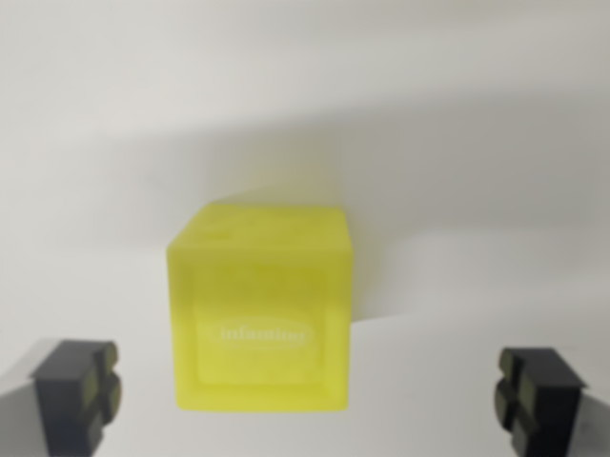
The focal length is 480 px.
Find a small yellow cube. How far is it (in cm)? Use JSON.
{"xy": [261, 273], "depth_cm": 14.9}
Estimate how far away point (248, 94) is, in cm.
18.0
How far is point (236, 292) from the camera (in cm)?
15.0
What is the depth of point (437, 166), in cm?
18.8
